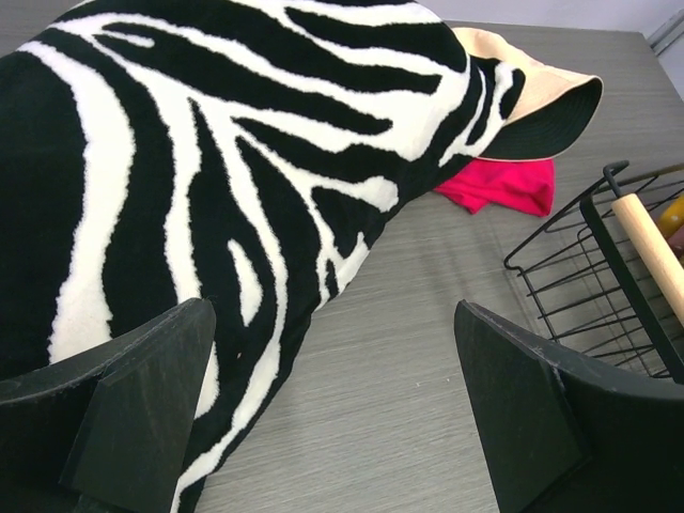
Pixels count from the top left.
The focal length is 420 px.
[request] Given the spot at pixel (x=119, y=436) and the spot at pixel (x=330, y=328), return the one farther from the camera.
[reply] The spot at pixel (x=330, y=328) lies farther out.
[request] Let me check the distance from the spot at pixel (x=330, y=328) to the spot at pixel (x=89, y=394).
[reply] My estimate is 14.1 inches.
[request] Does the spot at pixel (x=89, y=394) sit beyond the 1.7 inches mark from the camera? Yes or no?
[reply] yes
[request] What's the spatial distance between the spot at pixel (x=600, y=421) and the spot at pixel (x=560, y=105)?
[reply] It comes to 25.1 inches.
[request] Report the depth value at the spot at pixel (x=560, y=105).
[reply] Close to 23.3 inches.
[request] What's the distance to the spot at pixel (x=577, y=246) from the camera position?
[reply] 21.5 inches or so.
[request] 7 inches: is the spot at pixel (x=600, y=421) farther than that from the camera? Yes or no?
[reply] no
